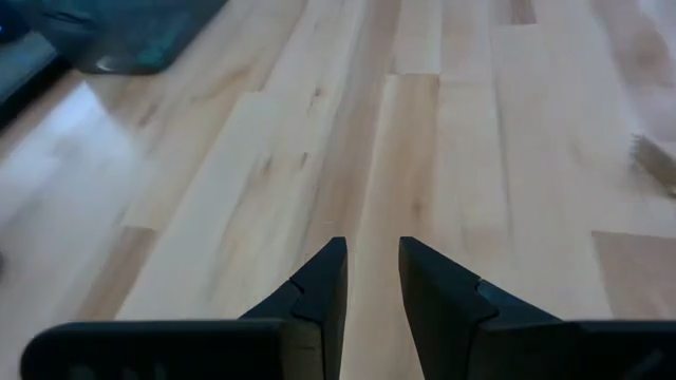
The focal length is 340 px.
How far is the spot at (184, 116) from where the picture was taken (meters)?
0.302 meters from the camera.
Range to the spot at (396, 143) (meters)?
The camera is 0.249 meters from the spot at (396, 143).
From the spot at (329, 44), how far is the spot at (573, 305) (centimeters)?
I'd say 29.6 centimeters.
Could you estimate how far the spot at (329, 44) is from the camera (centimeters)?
34.1 centimeters from the camera.
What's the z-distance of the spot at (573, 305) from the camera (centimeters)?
16.7 centimeters, roughly.
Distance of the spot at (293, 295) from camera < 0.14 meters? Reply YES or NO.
YES.
